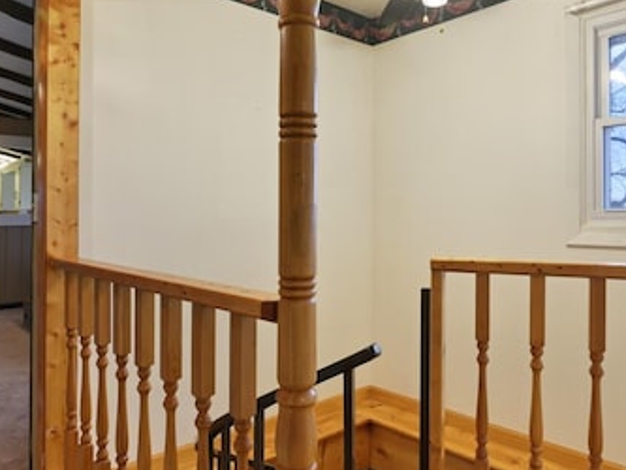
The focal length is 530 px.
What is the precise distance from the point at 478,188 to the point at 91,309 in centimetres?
216

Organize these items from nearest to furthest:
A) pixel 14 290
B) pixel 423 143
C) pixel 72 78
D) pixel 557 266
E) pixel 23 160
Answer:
pixel 557 266 → pixel 72 78 → pixel 423 143 → pixel 14 290 → pixel 23 160

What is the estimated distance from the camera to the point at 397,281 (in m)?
3.49

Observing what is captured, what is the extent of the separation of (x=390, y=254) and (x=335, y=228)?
0.41m

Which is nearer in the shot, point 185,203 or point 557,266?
point 557,266

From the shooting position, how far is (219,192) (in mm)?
2845

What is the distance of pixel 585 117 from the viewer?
2.66 meters

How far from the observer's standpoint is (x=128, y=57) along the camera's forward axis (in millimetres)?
2507

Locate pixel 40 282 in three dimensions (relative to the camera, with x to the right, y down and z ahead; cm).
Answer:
(-106, 19, 206)

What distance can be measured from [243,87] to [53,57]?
1106 millimetres

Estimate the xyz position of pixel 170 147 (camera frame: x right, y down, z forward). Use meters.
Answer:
(-0.71, -0.43, 2.66)

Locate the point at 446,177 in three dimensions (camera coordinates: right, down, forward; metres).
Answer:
(0.79, -0.34, 3.20)

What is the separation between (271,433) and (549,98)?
2266 millimetres

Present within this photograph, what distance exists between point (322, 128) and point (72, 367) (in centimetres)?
203

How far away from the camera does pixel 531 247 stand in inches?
112

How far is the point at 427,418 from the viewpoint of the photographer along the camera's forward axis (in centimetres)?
171

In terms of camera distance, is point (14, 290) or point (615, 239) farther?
point (14, 290)

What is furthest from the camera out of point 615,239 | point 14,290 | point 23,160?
point 23,160

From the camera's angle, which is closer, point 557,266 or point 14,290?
point 557,266

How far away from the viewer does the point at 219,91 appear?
2834 millimetres

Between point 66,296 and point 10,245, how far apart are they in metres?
5.80

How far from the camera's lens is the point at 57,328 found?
6.63ft

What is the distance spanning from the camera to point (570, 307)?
272 cm
